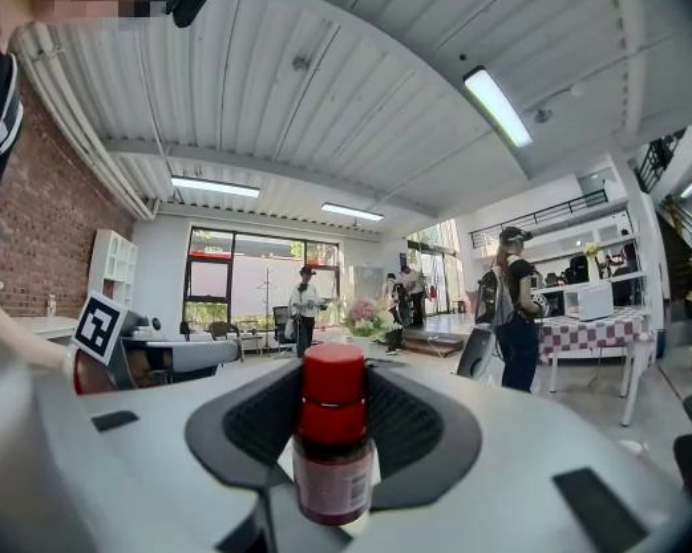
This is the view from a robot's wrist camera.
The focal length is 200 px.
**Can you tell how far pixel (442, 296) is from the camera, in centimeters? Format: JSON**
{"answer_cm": 585.6}

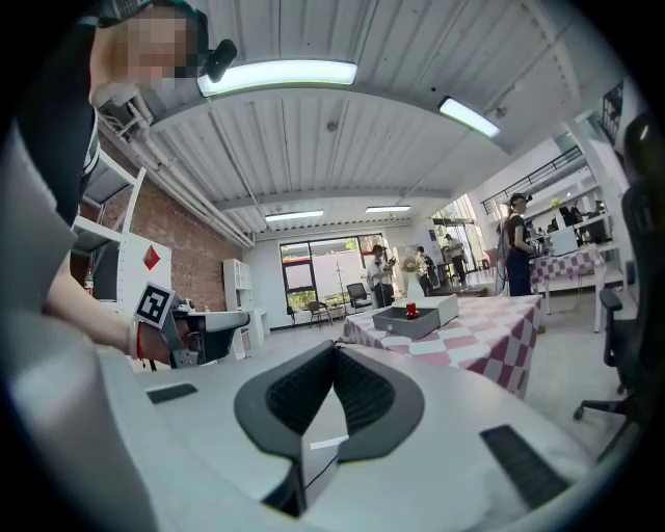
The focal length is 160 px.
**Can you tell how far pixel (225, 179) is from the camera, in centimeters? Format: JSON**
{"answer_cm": 213.8}

